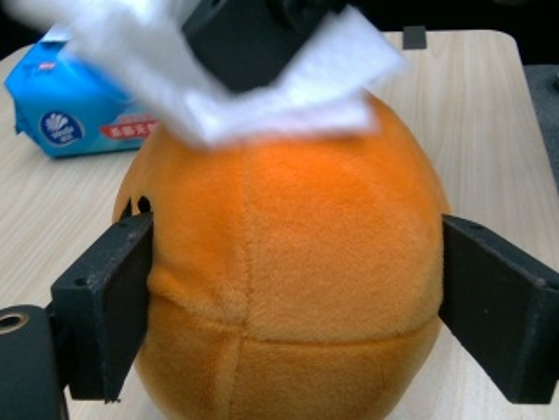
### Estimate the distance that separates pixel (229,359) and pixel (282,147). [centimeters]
About 4.1 cm.

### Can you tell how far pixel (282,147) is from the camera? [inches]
About 2.9 in.

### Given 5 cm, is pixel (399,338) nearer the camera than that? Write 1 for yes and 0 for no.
0

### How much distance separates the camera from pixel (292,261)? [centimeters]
About 7.0 cm.

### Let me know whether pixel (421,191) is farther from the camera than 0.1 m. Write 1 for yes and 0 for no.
0

